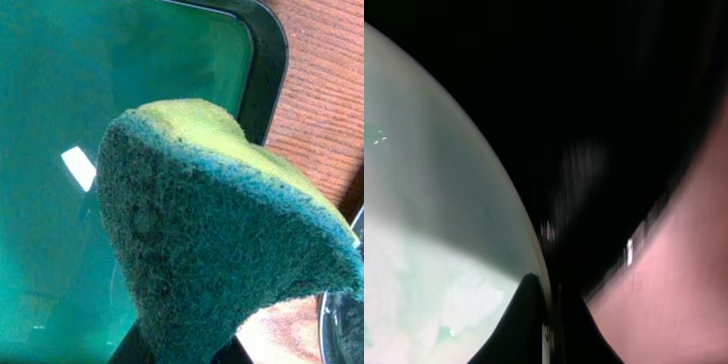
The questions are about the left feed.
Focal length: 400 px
nearest pick (the surface at (x=31, y=302), the surface at (x=126, y=52)) - The surface at (x=126, y=52).
sensor-to-basin at (x=20, y=154) distance - 21.2 cm.
the surface at (x=297, y=118) depth value - 21.7 cm.
depth margin the surface at (x=88, y=185) over the surface at (x=158, y=35) - 3.1 cm.
the surface at (x=158, y=35) / the basin at (x=20, y=154) distance - 9.7 cm.
